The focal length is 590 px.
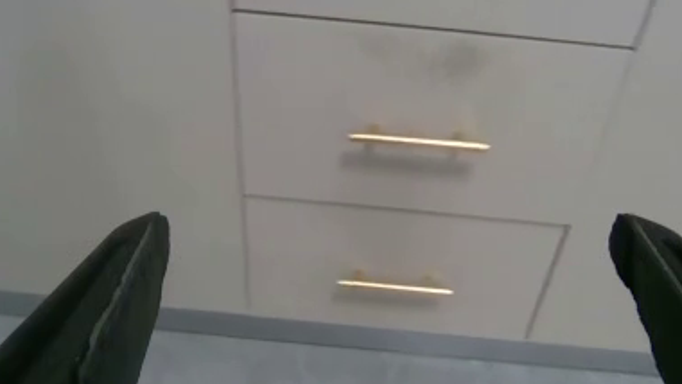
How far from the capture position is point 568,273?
803mm

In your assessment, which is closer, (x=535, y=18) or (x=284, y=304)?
(x=535, y=18)

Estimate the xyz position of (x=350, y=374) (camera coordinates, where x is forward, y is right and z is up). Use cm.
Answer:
(84.6, 1.5, -26.9)

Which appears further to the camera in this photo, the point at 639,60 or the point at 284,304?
the point at 284,304

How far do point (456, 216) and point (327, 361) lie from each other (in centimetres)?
29.6

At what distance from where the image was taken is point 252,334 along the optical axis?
892 millimetres

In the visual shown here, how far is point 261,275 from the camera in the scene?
2.764 feet

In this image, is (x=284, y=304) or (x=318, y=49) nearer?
(x=318, y=49)

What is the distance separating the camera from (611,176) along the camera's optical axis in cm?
70.5

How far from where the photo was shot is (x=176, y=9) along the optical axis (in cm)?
61.0

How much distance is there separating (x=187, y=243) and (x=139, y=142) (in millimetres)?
162

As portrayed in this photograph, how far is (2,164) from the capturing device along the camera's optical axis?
2.469 feet

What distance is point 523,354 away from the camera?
899 millimetres

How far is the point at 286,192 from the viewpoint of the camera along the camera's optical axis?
0.75 meters

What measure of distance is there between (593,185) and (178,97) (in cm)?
50.1

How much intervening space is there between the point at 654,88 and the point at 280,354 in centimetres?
59.8

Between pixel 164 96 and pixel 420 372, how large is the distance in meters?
0.53

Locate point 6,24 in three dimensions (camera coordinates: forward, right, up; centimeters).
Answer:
(64.0, -35.3, 17.6)

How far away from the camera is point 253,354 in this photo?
857 millimetres

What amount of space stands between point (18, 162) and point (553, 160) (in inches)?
25.95

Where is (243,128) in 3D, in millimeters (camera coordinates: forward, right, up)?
(697, -114, 73)
